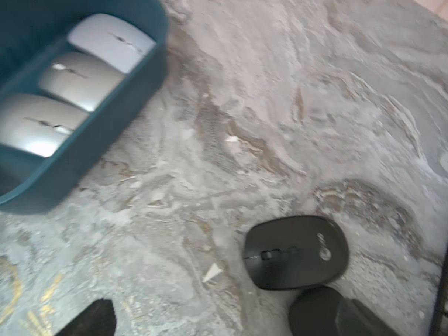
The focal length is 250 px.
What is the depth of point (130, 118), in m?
0.26
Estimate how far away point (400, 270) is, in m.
0.24
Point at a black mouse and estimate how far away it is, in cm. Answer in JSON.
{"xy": [295, 251], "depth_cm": 21.4}
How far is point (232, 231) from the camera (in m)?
0.24
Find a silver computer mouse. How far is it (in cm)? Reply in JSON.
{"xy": [78, 79], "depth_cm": 26.0}
